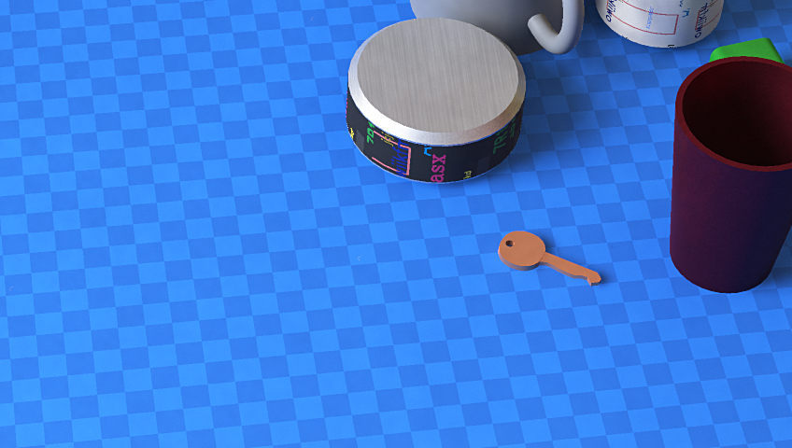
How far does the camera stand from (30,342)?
1.085 metres

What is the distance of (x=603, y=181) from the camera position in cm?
116.7

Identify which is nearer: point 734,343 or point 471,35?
point 734,343

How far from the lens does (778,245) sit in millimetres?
1108

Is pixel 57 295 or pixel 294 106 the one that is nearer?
pixel 57 295

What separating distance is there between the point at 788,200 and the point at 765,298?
0.069 m

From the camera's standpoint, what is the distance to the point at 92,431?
1.054 meters

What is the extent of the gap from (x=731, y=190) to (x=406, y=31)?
199 millimetres

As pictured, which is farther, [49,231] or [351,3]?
[351,3]

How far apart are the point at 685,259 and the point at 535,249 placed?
0.069m

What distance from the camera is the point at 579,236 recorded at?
1.143 metres

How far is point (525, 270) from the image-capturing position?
112.7cm

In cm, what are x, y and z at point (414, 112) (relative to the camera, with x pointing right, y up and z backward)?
(0.9, 5.2, -114.2)

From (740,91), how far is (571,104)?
0.120 metres

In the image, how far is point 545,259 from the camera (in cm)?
112.9

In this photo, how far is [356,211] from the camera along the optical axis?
1.146 m

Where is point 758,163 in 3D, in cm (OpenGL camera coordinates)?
(16.8, 2.8, -112.6)
